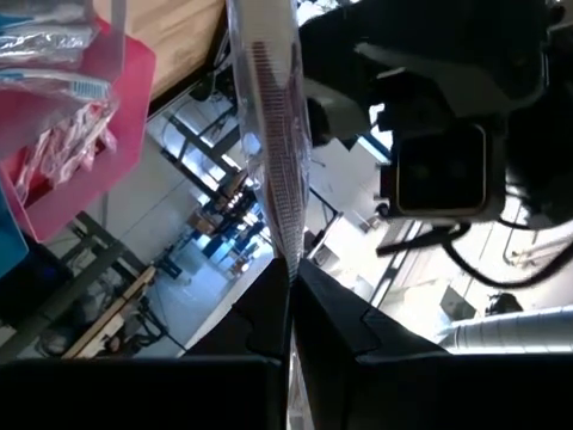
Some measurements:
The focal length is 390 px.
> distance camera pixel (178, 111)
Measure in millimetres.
approximately 3430 mm
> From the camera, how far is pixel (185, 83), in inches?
approximately 27.0 in
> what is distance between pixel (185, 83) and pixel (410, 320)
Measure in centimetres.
approximately 317.9 cm
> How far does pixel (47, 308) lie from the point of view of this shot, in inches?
approximately 94.3 in
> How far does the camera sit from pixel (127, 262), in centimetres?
approximately 300.0 cm
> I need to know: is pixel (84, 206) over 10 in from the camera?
yes
